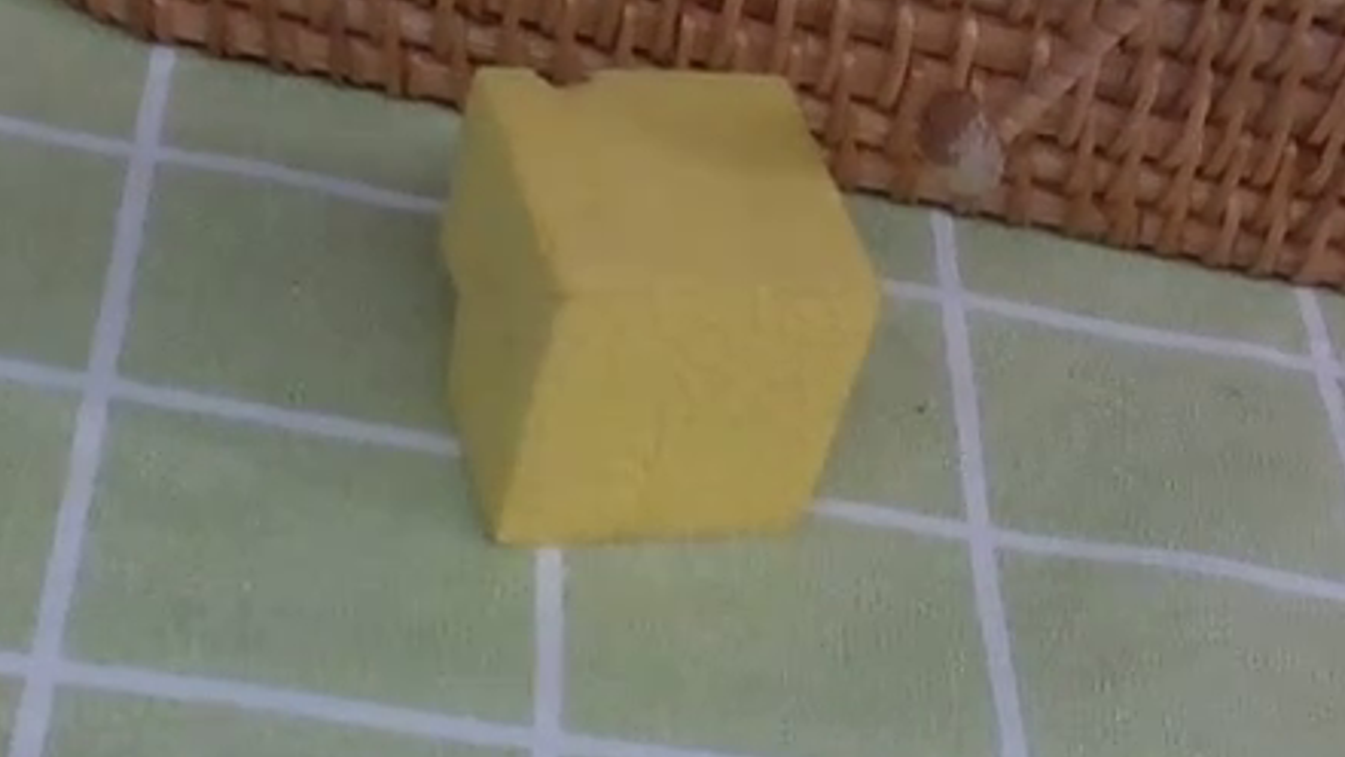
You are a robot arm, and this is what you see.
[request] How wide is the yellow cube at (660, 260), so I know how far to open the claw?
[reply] roughly 4.3 centimetres
